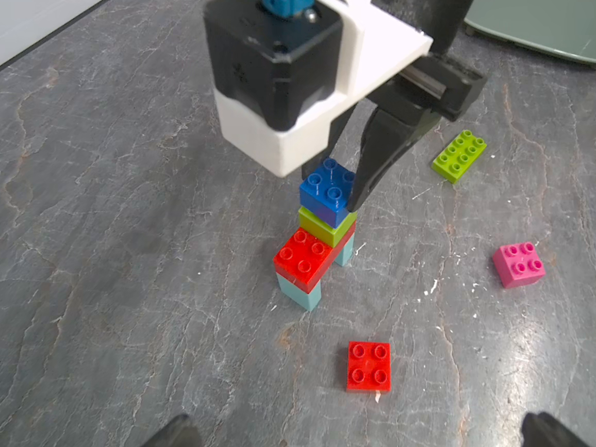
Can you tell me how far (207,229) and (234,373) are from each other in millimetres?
125

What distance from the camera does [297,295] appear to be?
0.927ft

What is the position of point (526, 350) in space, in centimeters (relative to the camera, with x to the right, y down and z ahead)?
(19.0, 9.9, 25.7)

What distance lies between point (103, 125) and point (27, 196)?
9.5 centimetres

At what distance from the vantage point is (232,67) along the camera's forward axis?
0.353 feet

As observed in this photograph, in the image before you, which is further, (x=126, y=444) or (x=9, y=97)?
(x=9, y=97)

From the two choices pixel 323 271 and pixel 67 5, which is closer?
pixel 323 271

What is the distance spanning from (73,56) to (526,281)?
0.554m

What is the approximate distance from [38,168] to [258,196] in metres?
0.212

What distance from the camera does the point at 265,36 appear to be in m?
0.100

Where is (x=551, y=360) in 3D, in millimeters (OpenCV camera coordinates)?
(209, 106, 251)

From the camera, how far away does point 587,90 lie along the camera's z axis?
1.322ft

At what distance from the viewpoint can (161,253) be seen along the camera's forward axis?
33.0 cm

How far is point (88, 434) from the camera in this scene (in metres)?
0.264

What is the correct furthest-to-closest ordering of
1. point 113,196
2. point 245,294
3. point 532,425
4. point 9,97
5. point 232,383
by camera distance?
1. point 9,97
2. point 113,196
3. point 245,294
4. point 232,383
5. point 532,425

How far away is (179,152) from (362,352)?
0.876 feet

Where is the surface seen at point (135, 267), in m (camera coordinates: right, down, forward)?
(-0.134, 0.036, 0.325)

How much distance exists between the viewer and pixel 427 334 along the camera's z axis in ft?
0.892

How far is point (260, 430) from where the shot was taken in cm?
25.3

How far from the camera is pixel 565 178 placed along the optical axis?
0.338 metres

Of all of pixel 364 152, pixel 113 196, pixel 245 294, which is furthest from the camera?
pixel 113 196

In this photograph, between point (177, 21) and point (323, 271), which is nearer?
point (323, 271)

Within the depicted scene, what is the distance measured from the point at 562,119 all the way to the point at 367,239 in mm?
301
